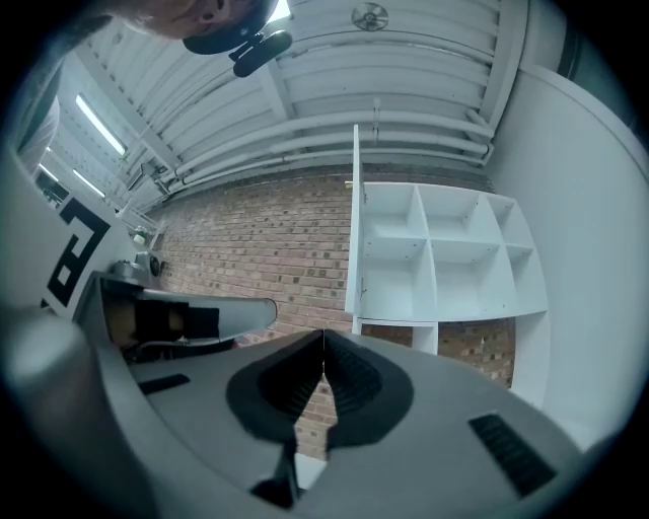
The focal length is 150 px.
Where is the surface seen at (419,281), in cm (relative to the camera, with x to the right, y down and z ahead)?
(41.6, 10.6, 60.1)

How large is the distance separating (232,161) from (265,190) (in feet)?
1.595

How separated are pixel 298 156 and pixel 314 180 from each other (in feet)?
0.892

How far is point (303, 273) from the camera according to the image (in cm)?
92.1

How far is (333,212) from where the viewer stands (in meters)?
1.061

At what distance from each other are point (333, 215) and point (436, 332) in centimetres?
89.4

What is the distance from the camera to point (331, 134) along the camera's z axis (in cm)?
100.2

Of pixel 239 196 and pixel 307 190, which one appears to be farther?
pixel 239 196

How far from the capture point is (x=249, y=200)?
1309 mm

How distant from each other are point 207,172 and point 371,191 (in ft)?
5.869

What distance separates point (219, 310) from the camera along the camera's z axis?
0.087 m

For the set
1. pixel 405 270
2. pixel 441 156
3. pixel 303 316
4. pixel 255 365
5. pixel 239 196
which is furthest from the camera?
pixel 239 196

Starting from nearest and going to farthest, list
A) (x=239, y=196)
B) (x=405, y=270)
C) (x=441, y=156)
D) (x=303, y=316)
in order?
(x=405, y=270), (x=303, y=316), (x=441, y=156), (x=239, y=196)

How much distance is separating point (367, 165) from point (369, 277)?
1023 mm

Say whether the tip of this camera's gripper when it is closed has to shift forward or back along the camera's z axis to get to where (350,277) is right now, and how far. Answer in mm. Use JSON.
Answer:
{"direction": "forward", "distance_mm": 158}

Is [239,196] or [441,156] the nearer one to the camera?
[441,156]

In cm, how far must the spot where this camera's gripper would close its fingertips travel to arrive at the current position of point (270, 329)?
85.4

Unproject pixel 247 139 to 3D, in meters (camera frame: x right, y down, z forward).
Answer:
(-0.647, -1.007, 1.043)

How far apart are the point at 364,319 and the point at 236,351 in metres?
0.483

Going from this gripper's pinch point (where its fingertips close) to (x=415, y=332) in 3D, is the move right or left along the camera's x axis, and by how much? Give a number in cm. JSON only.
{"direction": "right", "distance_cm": 41.6}

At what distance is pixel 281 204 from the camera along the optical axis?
47.12 inches

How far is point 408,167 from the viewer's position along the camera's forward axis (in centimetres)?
112.2

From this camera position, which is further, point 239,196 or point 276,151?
point 239,196

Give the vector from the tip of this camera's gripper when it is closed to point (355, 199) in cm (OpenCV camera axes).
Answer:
(7.8, -18.3, 22.3)

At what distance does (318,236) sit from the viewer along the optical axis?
3.287 ft

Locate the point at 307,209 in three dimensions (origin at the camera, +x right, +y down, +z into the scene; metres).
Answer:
(-0.120, -0.358, 1.117)

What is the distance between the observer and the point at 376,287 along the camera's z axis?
2.392ft
